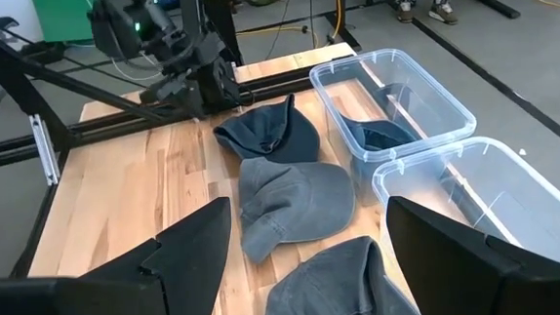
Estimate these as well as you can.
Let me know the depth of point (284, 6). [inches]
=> Somewhere near 136.7 inches.
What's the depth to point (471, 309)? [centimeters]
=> Close to 6.7 centimeters.
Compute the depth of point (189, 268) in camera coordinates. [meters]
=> It's about 0.071 meters away.
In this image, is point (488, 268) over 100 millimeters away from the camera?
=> No
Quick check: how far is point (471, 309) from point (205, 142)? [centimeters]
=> Close to 68.4 centimeters.
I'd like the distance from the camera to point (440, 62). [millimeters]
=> 2319 millimeters, roughly.
